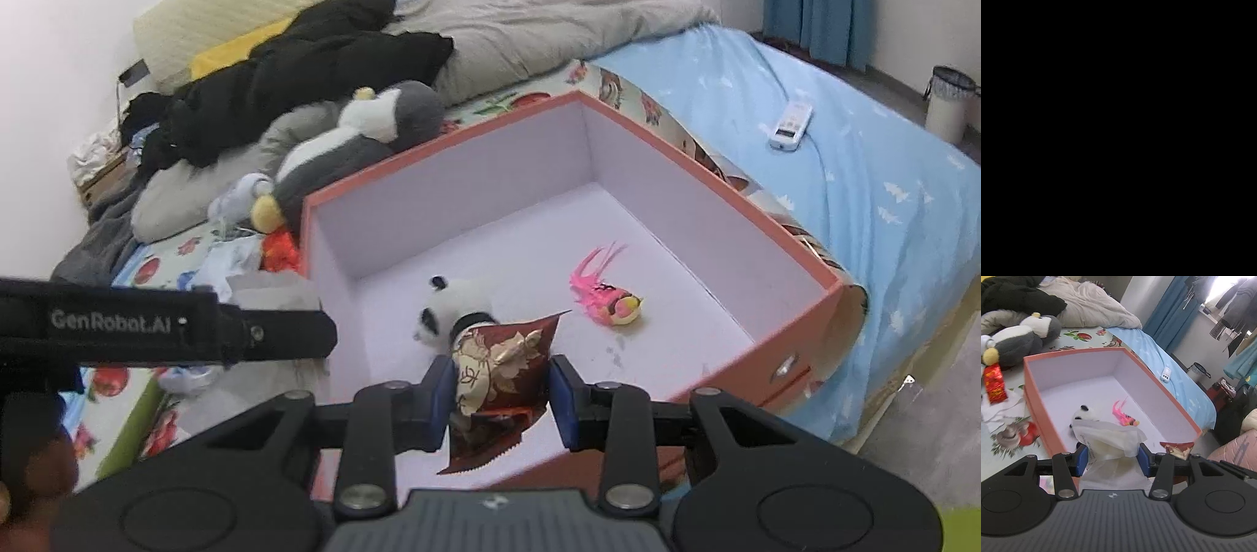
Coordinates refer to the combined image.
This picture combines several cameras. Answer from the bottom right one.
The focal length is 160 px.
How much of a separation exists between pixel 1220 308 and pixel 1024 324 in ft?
5.600

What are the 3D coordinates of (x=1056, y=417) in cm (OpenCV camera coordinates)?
(-15.4, 0.9, 36.9)

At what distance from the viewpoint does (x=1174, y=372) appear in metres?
0.791

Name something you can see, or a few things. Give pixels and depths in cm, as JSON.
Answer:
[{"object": "large grey-and-white penguin plush", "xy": [1025, 338], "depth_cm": 35.8}, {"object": "translucent white pouch", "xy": [1112, 439], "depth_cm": 14.2}, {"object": "red-and-gold packet", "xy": [994, 384], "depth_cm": 30.4}]

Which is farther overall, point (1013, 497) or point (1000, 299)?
point (1000, 299)

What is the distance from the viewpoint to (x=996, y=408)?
0.305 meters

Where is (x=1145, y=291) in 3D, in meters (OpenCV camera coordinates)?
(0.376, -1.665, 1.662)

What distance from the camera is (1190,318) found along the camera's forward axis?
6.050 ft

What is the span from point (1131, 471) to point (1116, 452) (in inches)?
0.92

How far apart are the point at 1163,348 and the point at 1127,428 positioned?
2.500 m

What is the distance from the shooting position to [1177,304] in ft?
6.034

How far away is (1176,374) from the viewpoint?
782mm

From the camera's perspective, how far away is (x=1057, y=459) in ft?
0.301

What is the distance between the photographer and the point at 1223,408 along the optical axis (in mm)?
1499

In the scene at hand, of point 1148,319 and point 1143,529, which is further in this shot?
point 1148,319

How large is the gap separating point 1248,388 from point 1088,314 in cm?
166.1

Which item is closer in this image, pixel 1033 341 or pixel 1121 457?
pixel 1121 457

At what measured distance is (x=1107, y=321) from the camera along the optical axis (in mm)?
776
